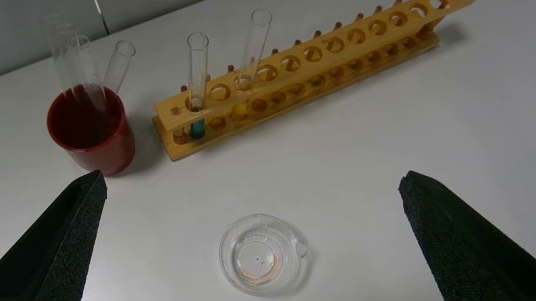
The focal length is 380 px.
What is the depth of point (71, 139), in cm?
42.7
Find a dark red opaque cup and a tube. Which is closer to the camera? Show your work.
Dark red opaque cup: pixel (91, 134), depth ≈ 45.0 cm
Tube: pixel (125, 50), depth ≈ 34.2 cm
Compare the depths: 34.2 < 45.0
Closer to the camera: tube
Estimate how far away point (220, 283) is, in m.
0.44
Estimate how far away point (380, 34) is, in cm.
44.5
